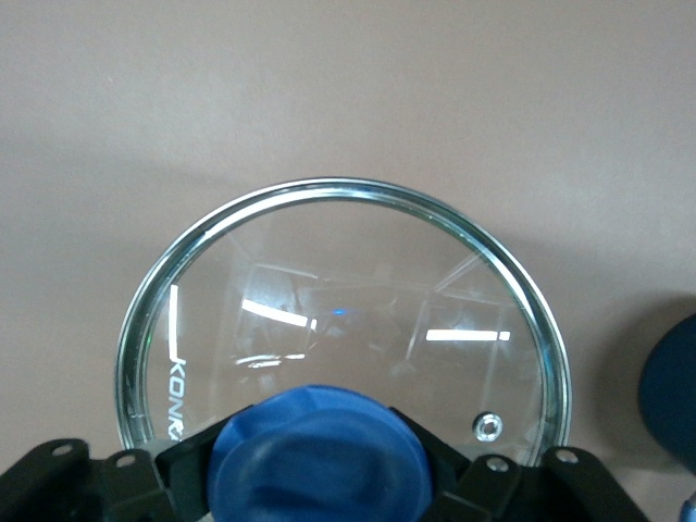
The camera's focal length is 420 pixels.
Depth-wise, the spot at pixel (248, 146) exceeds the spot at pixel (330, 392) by 23.6 centimetres.
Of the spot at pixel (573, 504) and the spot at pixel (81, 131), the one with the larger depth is the spot at pixel (81, 131).
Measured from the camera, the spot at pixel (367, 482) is 11.4 centimetres away.
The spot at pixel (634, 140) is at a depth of 35.1 centimetres.
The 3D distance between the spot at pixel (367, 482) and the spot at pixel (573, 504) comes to 5.0 centimetres.
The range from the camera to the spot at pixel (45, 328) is 39.4 centimetres.
